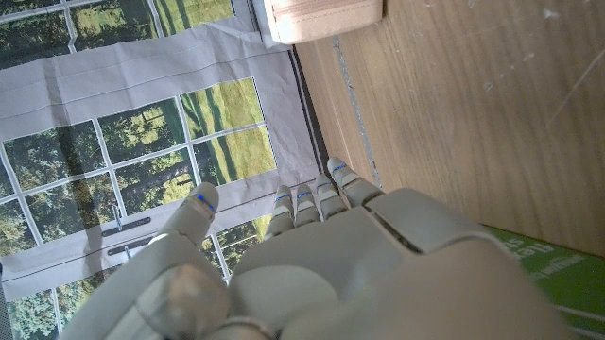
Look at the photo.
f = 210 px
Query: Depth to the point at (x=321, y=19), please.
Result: 17.6 cm.
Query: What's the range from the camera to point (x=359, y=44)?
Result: The depth is 25.3 cm.
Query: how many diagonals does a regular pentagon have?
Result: a regular pentagon has five diagonals.
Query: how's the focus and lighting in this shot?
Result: bright enough, but a bit soft and hazy
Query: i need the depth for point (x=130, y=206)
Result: 51.9 cm or so.
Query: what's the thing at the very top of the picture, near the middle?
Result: it looks like a peach-pink zip-up case or pouch, partly cut off by the edge.
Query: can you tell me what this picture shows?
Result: a grey robotic hand reaches over a wood-grain surface, next to a wrinkled sheet printed with paned doors and trees, with a pinkish case and something green at the edges.
